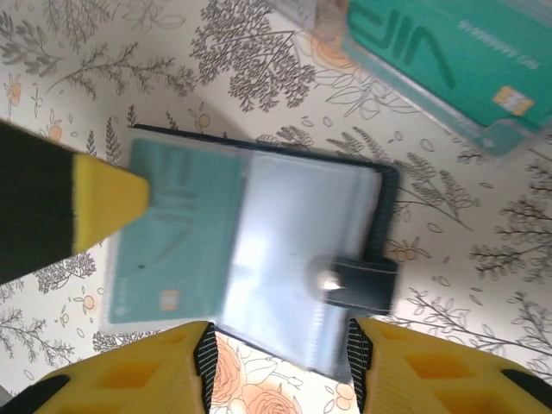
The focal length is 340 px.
How far away from the viewer does the spot at pixel (344,113) sit?
16.4 cm
Would you say the blurry teal card at (165,242) or the VIP card at (448,60) is farther from the camera?
the blurry teal card
What is the true 3D distance from the blurry teal card at (165,242) to the VIP card at (448,60)?
13.9 cm
